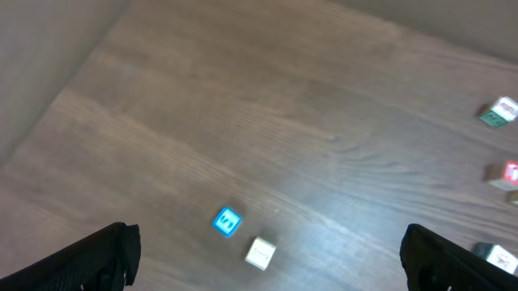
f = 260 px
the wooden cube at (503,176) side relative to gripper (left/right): right
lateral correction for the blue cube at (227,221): left
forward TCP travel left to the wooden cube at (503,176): 24.0 centimeters
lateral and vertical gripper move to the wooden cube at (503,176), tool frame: right: 34.2 centimeters / down: 12.7 centimeters
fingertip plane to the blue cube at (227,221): 20.4 centimeters
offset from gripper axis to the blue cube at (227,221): left: 4.3 centimeters / down: 17.7 centimeters
